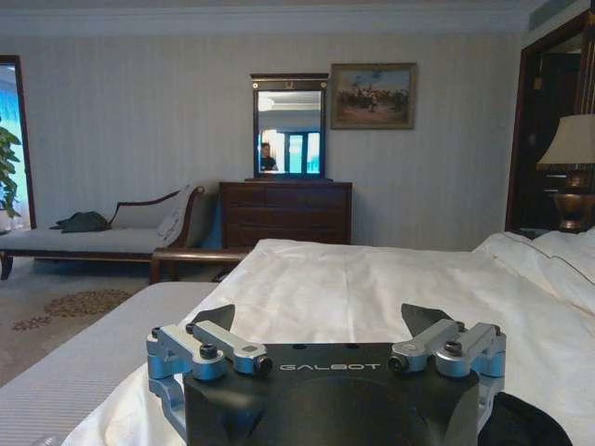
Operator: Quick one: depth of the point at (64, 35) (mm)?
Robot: The point at (64, 35) sits about 3559 millimeters away.
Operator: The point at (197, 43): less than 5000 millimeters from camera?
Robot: yes
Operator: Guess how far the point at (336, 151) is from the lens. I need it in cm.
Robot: I'd say 357.7 centimeters.
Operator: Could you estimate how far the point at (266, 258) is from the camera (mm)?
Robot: It's 1460 millimeters away.
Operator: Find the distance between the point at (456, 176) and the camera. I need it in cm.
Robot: The depth is 354.8 centimeters.
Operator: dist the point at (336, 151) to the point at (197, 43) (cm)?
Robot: I'd say 168.6 centimeters.
